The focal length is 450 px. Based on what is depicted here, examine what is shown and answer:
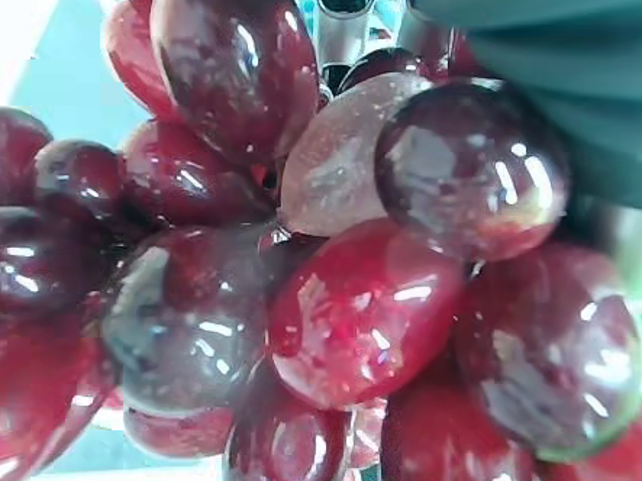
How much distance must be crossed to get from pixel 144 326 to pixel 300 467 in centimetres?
3.7

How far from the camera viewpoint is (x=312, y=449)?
0.264ft

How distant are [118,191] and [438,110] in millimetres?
61

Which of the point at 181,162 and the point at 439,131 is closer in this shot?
the point at 439,131

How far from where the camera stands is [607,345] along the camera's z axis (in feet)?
0.210

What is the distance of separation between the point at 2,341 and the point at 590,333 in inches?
3.73

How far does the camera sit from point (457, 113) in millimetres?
64

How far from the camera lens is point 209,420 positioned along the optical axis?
93 mm

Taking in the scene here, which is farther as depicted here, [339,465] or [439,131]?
[339,465]

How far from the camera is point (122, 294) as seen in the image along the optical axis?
81 mm

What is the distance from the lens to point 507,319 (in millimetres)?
69

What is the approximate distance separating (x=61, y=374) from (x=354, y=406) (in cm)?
5.1

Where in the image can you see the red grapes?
(323,310)

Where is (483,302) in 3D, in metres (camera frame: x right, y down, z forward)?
(0.026, 0.010, 0.072)

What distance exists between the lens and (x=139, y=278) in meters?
0.081

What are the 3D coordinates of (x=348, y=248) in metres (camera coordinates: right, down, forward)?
(0.005, 0.001, 0.076)

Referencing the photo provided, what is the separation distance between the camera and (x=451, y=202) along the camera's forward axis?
2.53 inches
